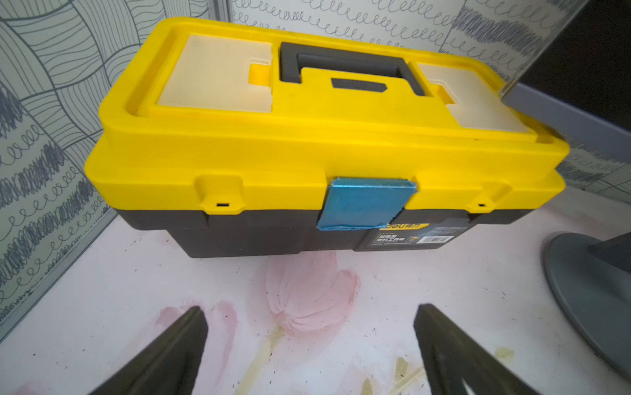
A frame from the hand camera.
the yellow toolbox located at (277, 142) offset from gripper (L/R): 2.0 centimeters left
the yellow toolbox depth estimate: 12.9 centimeters
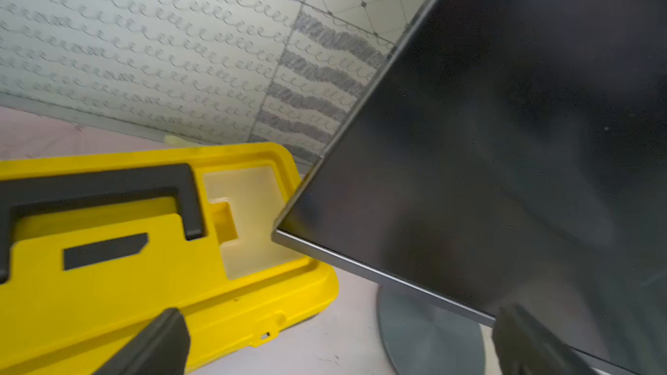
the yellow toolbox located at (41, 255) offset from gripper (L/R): 19.1 centimeters left
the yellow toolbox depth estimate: 20.6 centimeters
